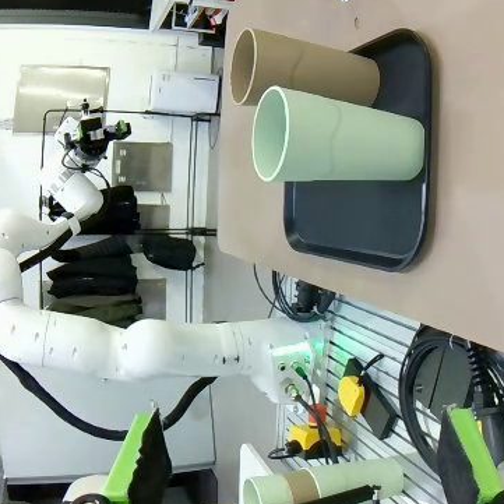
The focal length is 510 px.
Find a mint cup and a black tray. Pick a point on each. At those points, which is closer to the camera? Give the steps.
Mint cup: pixel (310, 138), depth ≈ 42.0 cm
Black tray: pixel (369, 224), depth ≈ 58.9 cm
Comparison: 42.0 < 58.9
Closer: mint cup
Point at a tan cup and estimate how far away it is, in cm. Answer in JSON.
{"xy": [267, 59], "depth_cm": 48.2}
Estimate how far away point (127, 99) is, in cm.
397.0
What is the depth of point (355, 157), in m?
0.45
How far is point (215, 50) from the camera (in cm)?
420.1
